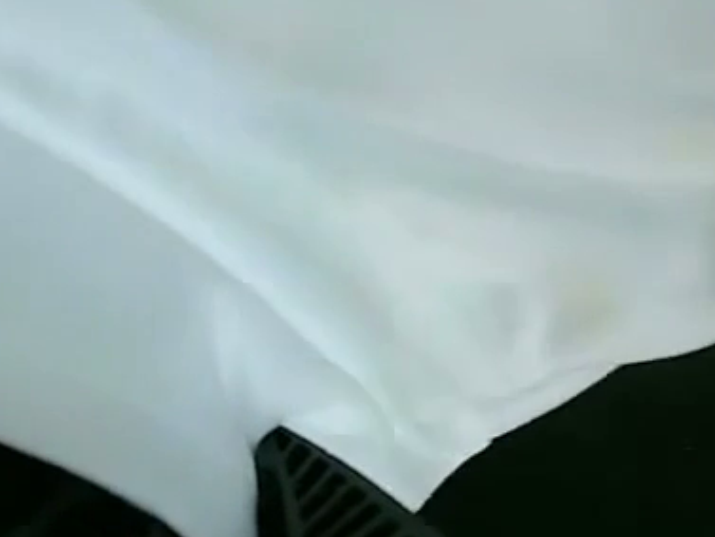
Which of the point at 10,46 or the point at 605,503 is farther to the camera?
the point at 605,503

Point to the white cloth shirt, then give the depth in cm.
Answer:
(329, 141), 15.3 cm

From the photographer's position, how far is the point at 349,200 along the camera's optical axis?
156mm

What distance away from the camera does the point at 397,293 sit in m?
0.163

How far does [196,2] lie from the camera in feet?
0.467

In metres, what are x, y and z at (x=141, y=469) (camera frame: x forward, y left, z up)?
(0.120, 0.031, -0.029)

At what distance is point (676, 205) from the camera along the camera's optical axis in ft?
0.545

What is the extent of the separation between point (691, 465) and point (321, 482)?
10.8cm

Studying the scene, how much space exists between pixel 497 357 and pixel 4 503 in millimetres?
116

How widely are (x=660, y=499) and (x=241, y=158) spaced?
0.120 m

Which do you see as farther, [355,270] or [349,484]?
[355,270]

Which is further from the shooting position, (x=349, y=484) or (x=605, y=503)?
(x=605, y=503)

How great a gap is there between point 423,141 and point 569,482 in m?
0.085

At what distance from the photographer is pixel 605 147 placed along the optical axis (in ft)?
0.528

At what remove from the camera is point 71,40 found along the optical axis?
138 mm

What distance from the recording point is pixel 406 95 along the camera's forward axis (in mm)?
153

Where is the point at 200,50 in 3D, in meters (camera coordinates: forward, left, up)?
(0.145, 0.027, 0.037)

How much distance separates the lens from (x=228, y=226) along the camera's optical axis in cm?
14.9
